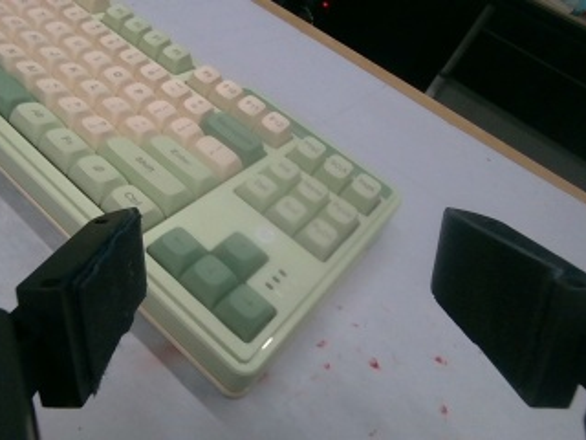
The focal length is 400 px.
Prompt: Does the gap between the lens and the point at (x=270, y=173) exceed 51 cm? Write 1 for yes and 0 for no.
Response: 0

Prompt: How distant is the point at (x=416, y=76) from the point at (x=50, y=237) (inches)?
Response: 67.5 in.

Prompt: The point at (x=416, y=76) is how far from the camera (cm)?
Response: 166.1 cm.

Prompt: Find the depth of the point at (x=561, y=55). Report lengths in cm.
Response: 139.1 cm.

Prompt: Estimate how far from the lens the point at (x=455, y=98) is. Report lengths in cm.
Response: 160.7 cm.

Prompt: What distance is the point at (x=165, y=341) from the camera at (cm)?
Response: 16.1 cm.

